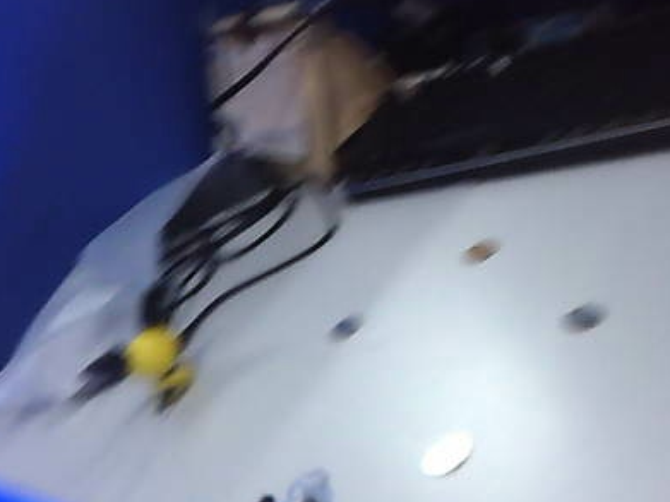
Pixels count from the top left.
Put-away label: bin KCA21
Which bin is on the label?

Bin KCA21

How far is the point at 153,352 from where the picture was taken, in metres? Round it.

0.49

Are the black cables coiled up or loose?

The black cables are hanging loose in curves.

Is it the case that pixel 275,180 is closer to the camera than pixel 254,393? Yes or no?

No.

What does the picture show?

A blurry, tilted view of a pale surface with a few small round items scattered on it, black cables, a yellow ball-like object and a blue area to the left.

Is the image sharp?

No, the picture is heavily blurred.

